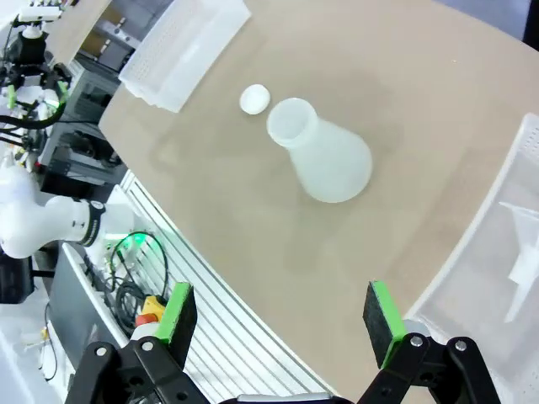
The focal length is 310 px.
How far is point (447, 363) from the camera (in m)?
0.080
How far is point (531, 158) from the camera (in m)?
0.294
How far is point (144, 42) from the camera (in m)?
0.621
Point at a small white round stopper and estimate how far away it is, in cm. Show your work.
Location: (253, 98)
Opposite edges: (243, 111), (266, 88)
Size in the image = √((266 - 243)² + (111 - 88)²) = 33 px
Physical size ≈ 5.5 cm
Depth = focal length × physical size / size in the image = 310 × 5.5 / 33 = 51.7 cm
